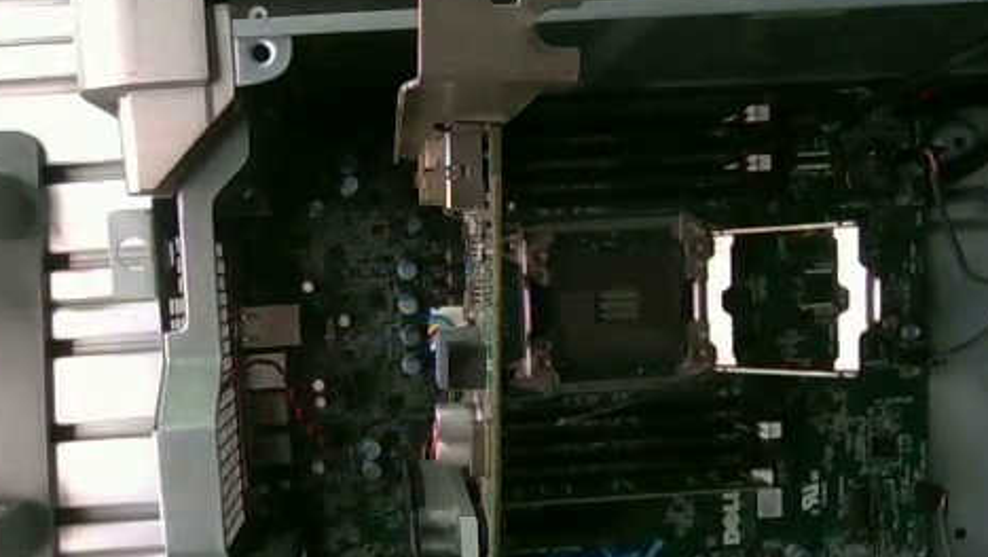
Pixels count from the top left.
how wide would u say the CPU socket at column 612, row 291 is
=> 8.1cm.
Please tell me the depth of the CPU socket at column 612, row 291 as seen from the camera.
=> 36.7cm.
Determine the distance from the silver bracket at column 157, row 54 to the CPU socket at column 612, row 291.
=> 22.5cm.
